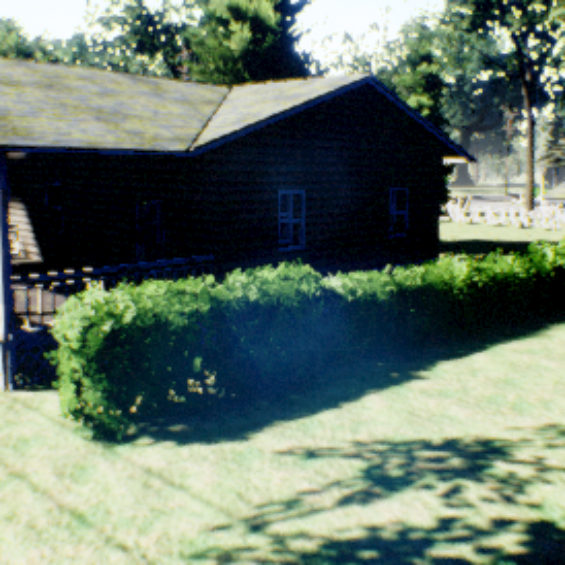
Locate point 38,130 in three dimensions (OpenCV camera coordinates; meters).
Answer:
(-4.50, -2.82, 12.14)

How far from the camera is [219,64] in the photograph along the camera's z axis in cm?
3119

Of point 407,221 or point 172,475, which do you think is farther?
point 407,221

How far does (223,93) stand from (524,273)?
1048cm

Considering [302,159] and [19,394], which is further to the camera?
[302,159]

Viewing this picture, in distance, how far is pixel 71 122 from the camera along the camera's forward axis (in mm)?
13174

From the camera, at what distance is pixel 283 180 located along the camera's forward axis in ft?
55.3

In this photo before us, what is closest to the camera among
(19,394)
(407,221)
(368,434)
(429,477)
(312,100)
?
(429,477)

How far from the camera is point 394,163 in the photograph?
20349 mm

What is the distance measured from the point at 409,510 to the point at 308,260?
10.2 m

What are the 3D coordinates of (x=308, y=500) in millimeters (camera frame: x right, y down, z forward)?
(338, 2750, 8594)

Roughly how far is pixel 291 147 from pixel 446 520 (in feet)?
36.1

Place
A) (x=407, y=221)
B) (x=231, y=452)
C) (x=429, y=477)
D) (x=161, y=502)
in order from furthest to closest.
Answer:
(x=407, y=221) > (x=231, y=452) > (x=429, y=477) > (x=161, y=502)

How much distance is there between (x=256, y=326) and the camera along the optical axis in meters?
12.0

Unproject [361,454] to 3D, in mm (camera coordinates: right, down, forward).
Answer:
(1185, 2522, 9912)

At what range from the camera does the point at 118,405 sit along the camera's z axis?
34.3 ft

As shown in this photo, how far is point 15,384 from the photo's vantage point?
1246 centimetres

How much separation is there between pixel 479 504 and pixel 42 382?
8405 millimetres

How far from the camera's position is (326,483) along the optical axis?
29.6ft

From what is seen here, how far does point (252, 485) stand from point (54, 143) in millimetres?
6974

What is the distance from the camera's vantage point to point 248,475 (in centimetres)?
925

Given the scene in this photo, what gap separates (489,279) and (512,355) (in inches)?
103

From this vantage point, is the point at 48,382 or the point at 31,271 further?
the point at 31,271
